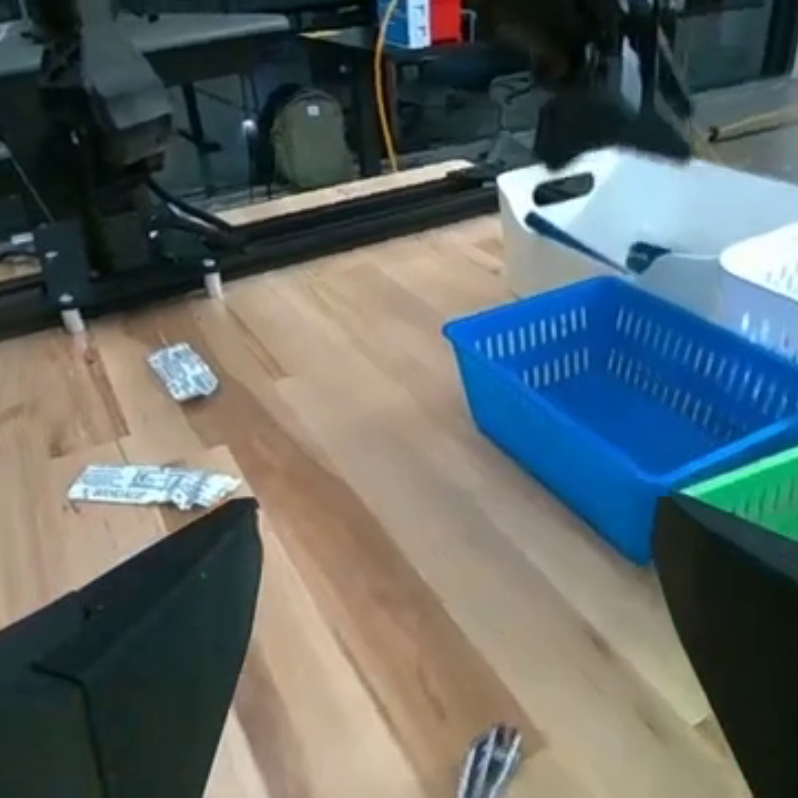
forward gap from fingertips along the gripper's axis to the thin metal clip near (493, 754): 7.7 centimeters
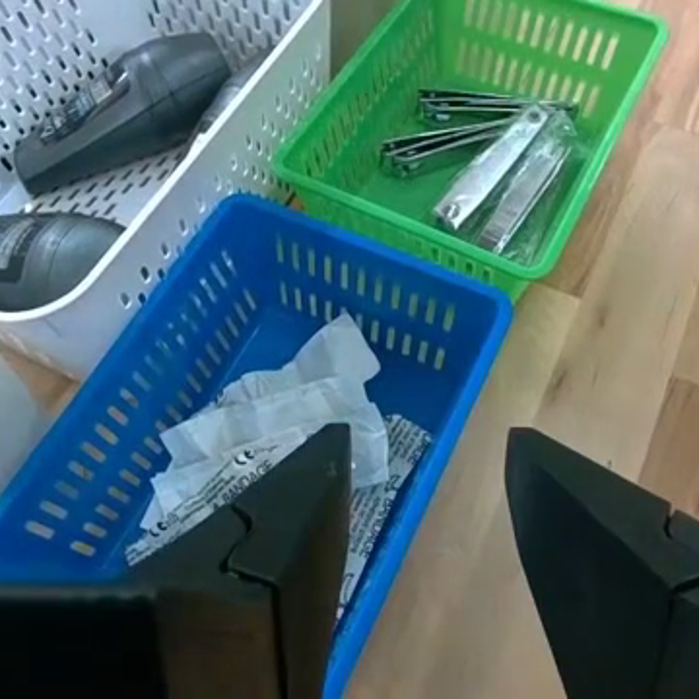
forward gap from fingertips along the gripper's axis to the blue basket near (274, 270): 15.1 centimeters
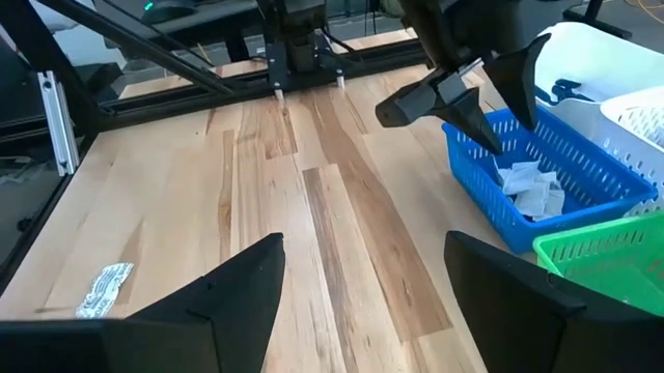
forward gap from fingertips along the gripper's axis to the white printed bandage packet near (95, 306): 15.0 centimeters
